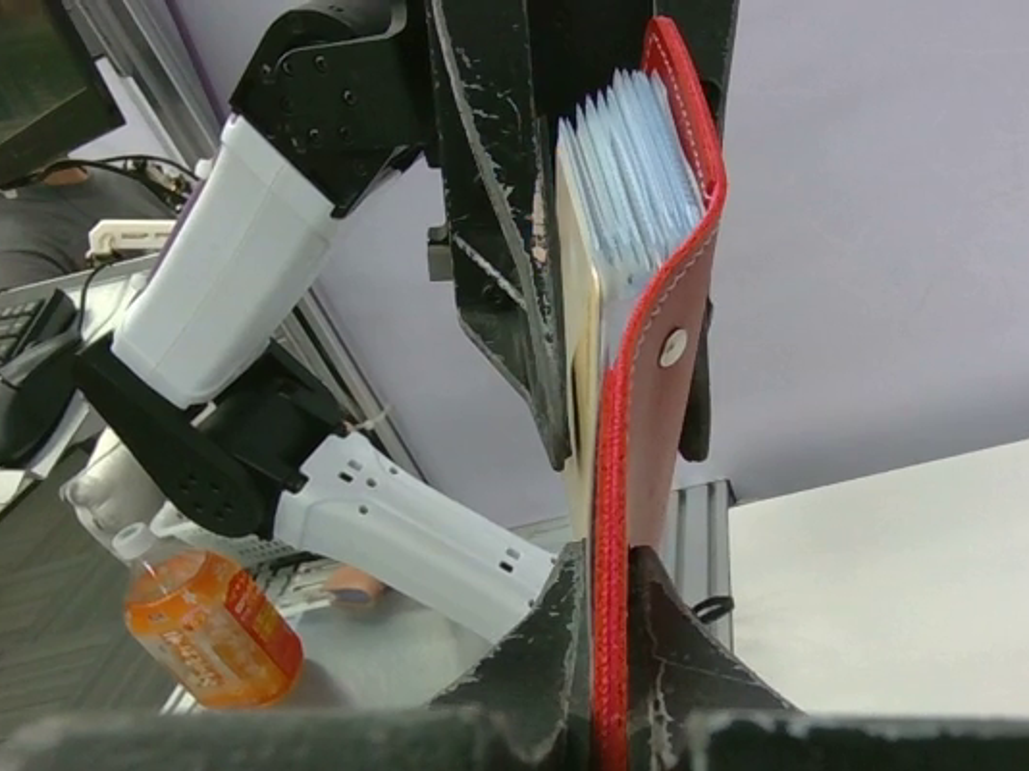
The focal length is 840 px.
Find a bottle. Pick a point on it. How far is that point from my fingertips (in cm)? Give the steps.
Where the fingertips would meet: at (613, 559), depth ≈ 15.0 cm
Bottle: at (203, 617), depth ≈ 70.5 cm
Forward = object depth - fingertip depth = 70.5 - 15.0 = 55.5 cm
Right of the fingertips ≈ -35.5 cm
Down from the fingertips ≈ 11.3 cm
Total distance = √(forward² + right² + down²) = √(55.5² + (-35.5)² + 11.3²) = 66.8 cm
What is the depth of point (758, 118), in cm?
61.8
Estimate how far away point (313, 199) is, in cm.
33.8
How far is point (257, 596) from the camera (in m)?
0.754
